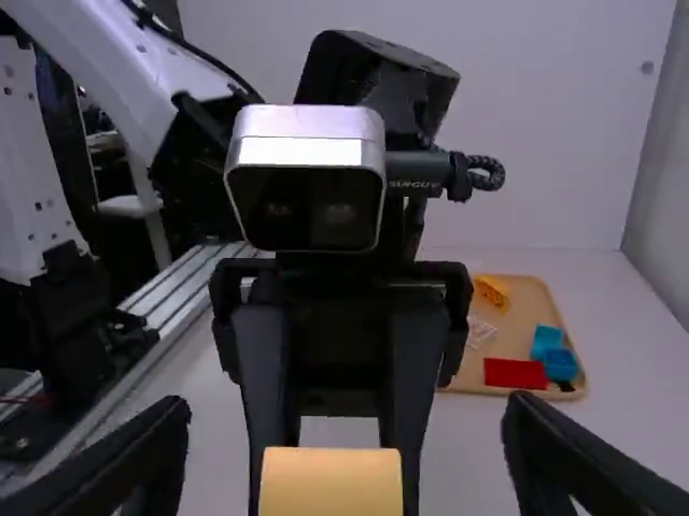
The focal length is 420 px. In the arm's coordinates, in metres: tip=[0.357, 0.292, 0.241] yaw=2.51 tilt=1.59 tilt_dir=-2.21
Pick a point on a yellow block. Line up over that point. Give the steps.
Yellow block: pixel (332, 485)
Where the gripper would land: (350, 443)
Error right in the picture ≈ -0.004 m
Error up in the picture ≈ -0.008 m
Picture right, in the arm's axes = (cos(yaw), sin(yaw)) = (cos(2.51), sin(2.51)) = (-0.807, 0.590)
Picture up, in the arm's axes = (-sin(yaw), cos(yaw)) = (-0.590, -0.807)
Move = error right × picture right + error up × picture up = -0.004 × (-0.807, 0.590) + (-0.008) × (-0.590, -0.807) = (0.008, 0.004) m
New position = tip + move = (0.357, 0.292) + (0.008, 0.004) = (0.365, 0.296) m
Length of the move = √(0.008² + 0.004²) = 0.009 m
Lined up before moving (within 0.02 m)? 0.009 < 0.02, so yes
